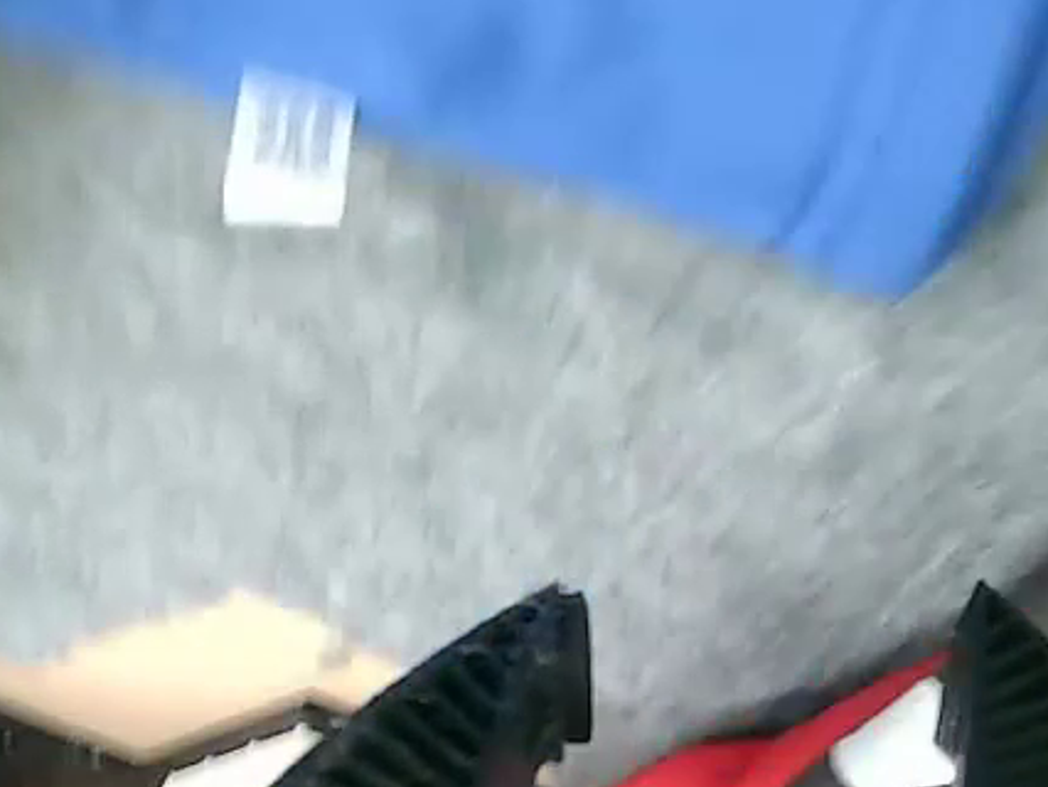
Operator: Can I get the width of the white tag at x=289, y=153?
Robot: 1.9 cm.
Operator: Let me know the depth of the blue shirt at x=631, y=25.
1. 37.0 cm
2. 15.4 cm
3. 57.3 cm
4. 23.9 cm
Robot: 2
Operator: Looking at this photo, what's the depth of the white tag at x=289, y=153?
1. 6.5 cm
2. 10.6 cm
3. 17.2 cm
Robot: 3
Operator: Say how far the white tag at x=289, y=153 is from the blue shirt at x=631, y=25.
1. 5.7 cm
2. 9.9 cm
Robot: 1
